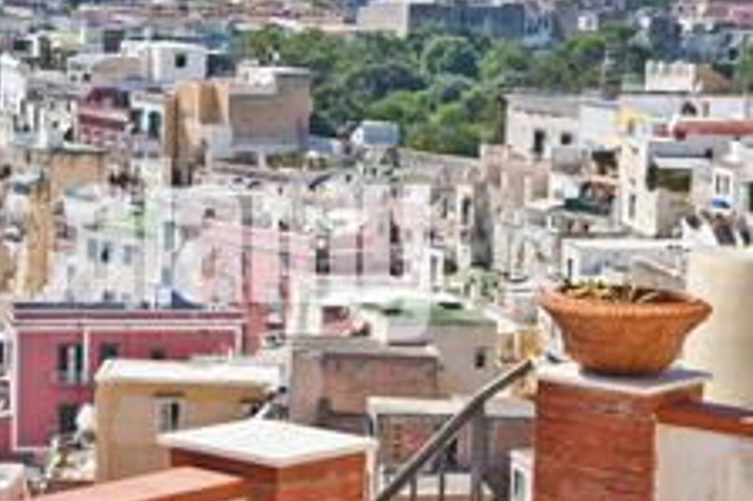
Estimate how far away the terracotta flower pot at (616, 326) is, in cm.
442.2
